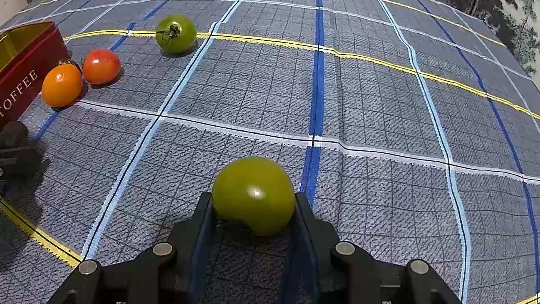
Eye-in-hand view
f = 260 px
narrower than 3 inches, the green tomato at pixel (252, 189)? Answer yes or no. yes
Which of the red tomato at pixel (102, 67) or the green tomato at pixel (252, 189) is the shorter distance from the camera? the green tomato
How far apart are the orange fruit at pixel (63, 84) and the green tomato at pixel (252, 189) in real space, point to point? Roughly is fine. 7 inches
